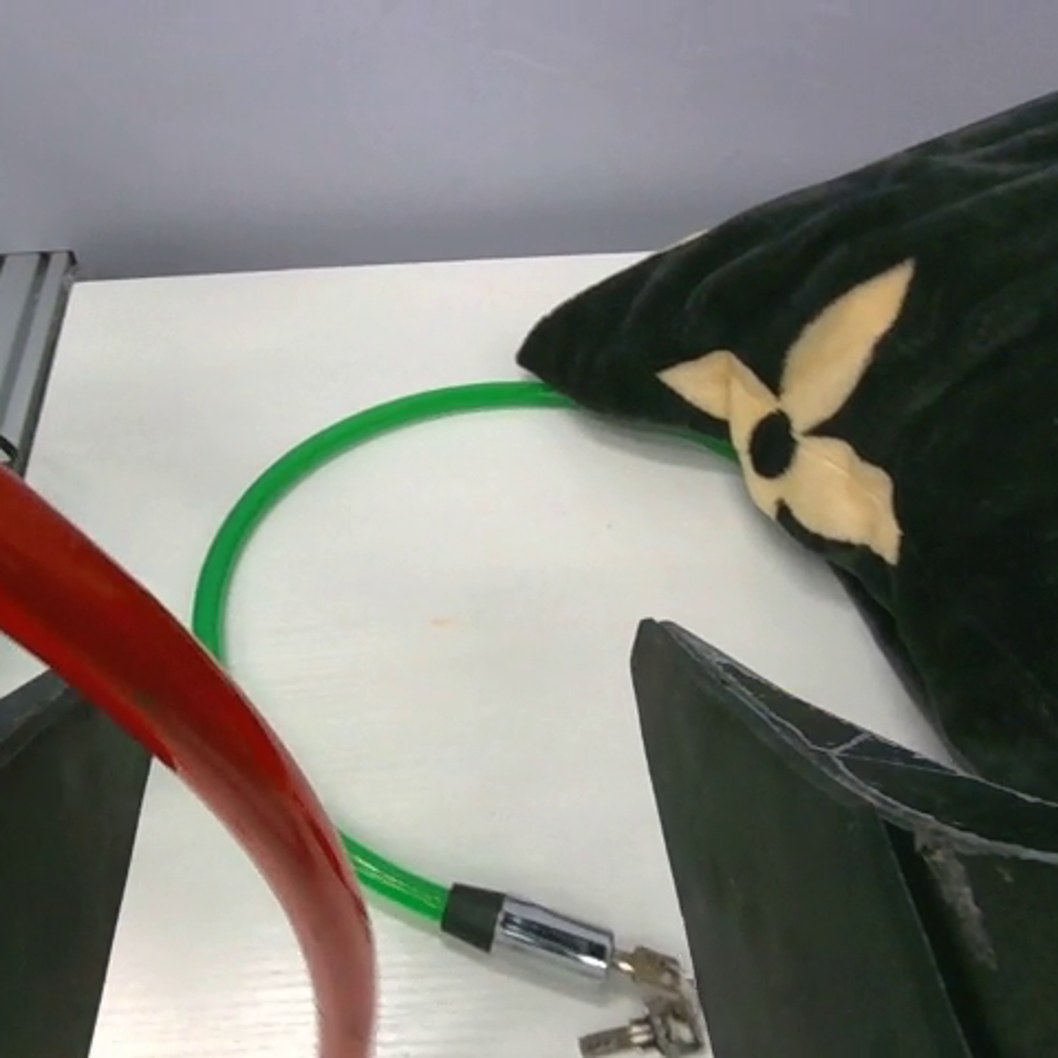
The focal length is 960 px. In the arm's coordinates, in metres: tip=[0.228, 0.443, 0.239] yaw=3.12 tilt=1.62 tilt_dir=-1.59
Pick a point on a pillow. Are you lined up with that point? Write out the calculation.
Pillow: pixel (1006, 340)
Going straight down, the gripper lands at: (387, 1036)
Offset right in the picture ≈ 0.218 m
Offset up in the picture ≈ 0.193 m
Picture right, in the arm's axes = (cos(yaw), sin(yaw)) = (cos(3.12), sin(3.12)) = (-1.000, 0.022)
Picture up, in the arm's axes = (-sin(yaw), cos(yaw)) = (-0.022, -1.000)
Move = offset right × picture right + offset up × picture up = 0.218 × (-1.000, 0.022) + 0.193 × (-0.022, -1.000) = (-0.222, -0.188) m
Goal = tip + move = (0.228, 0.443) + (-0.222, -0.188) = (0.006, 0.255) m
Distance to move = √((-0.222)² + (-0.188)²) = 0.291 m
Lined up (within 0.02 m)? 0.291 ≥ 0.02, so no
